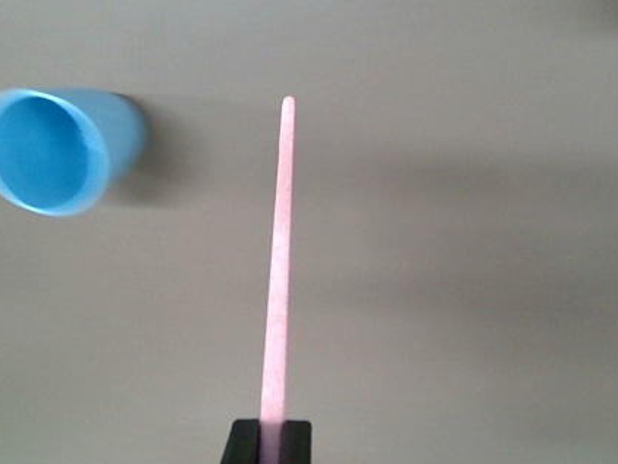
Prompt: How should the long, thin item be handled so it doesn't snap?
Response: Gently, without bending it

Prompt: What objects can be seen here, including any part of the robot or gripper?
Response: Blue cup, pink stick, black gripper jaws

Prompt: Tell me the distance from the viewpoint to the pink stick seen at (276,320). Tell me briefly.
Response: Maybe 17.5 cm.

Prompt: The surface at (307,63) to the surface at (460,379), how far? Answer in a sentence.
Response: That's roughly 29.9 cm.

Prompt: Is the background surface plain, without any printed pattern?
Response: Yes, it's plain grey

